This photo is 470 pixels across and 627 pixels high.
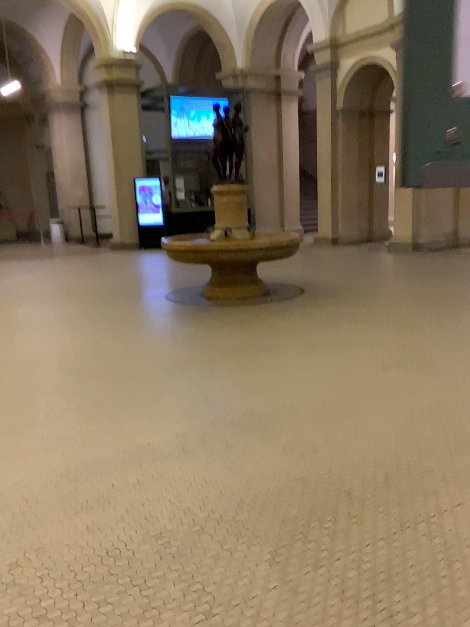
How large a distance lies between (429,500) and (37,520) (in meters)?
1.77

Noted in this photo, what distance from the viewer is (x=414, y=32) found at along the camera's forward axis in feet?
2.05

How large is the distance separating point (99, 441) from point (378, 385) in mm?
2002

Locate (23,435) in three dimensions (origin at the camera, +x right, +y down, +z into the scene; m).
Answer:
(-1.28, 0.74, 3.80)

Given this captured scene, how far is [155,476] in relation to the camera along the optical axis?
3.19m

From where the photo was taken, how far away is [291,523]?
2674 mm

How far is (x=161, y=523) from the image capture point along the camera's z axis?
2720 mm

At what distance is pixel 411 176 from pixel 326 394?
3783 mm

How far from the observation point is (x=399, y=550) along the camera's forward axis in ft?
7.98

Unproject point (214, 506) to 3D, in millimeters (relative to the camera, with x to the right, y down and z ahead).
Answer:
(-95, 886, 2862)

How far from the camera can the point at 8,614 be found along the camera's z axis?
2.17 m

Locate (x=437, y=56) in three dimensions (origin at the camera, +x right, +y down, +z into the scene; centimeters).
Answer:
(20, -25, 61)

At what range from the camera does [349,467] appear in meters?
3.19

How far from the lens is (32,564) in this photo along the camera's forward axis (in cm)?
246

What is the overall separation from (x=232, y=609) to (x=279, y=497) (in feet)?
2.70

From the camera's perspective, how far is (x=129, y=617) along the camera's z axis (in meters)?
2.12

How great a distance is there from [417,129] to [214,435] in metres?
3.22
